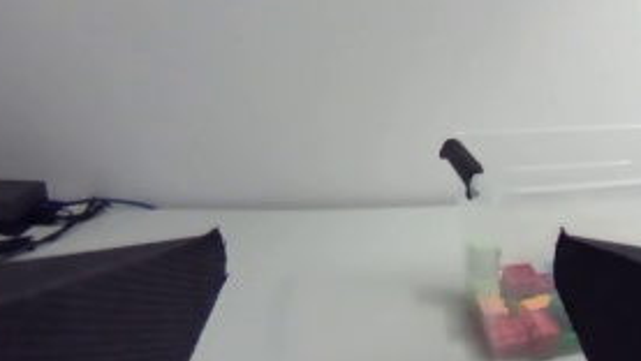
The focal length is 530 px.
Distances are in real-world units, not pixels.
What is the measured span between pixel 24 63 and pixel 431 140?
2.326 feet

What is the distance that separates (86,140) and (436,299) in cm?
62.7

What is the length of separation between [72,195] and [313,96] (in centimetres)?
47.3

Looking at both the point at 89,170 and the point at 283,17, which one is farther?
the point at 89,170

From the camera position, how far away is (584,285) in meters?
0.09

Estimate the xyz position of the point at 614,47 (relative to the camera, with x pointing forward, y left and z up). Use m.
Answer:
(0.728, -0.471, 0.206)

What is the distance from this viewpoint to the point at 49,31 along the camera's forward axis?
0.78 m

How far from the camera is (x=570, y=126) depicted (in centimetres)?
77.4

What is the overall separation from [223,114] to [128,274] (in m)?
0.74

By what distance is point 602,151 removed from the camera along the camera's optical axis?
51.5 cm

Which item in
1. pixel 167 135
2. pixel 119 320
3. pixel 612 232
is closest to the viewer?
pixel 119 320

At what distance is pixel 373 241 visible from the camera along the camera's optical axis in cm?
70.6

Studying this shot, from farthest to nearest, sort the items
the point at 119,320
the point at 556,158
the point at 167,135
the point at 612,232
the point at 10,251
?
the point at 167,135 > the point at 10,251 > the point at 556,158 > the point at 612,232 > the point at 119,320

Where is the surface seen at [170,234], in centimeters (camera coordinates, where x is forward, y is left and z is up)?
(74.6, 22.0, -8.3)

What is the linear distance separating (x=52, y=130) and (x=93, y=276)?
0.89 meters

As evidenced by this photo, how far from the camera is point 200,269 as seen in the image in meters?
0.11

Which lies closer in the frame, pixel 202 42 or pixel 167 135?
pixel 202 42

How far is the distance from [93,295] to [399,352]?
1.422 ft

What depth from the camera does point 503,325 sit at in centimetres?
41.5

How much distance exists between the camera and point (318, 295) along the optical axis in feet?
1.90

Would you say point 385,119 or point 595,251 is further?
point 385,119

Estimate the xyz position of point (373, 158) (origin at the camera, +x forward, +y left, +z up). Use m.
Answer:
(0.814, -0.083, 0.034)

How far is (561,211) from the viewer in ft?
1.16
